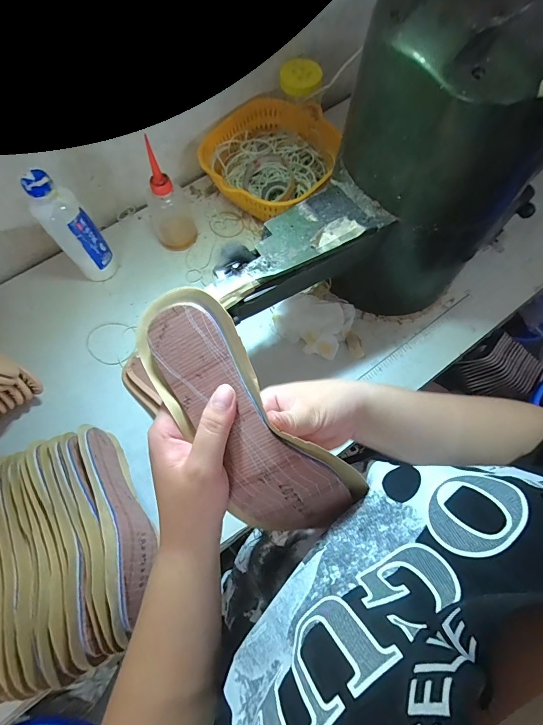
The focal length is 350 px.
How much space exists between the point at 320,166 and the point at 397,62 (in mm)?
310

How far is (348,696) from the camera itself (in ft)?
0.56

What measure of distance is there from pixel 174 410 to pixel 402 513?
0.591 feet

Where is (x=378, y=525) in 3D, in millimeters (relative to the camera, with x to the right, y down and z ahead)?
(78, 119, 256)

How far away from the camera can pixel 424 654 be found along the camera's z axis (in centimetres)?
17.2

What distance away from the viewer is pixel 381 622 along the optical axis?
19.5cm

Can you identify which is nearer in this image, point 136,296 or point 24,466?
point 24,466

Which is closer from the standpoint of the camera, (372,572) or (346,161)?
(372,572)

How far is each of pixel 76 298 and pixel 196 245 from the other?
0.673ft

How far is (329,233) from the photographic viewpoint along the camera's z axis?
0.37 m

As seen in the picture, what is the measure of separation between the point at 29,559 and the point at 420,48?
0.57m

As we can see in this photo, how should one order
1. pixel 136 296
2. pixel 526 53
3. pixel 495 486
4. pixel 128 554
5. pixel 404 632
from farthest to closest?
pixel 136 296
pixel 128 554
pixel 526 53
pixel 495 486
pixel 404 632

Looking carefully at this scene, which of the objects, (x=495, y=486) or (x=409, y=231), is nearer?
(x=495, y=486)

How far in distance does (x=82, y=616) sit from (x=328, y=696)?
0.28m

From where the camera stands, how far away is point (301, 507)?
0.908ft

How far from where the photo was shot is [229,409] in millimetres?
245

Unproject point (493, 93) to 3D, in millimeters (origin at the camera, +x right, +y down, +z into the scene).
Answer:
(166, -201, 263)

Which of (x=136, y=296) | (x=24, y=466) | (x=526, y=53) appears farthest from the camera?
(x=136, y=296)

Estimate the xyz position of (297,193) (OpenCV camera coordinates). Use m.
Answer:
(0.041, -0.266, 0.554)

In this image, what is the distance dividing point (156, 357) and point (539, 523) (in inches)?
10.06

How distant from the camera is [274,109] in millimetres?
589

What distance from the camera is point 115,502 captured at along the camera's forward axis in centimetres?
39.0

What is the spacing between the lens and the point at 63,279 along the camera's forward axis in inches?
21.52
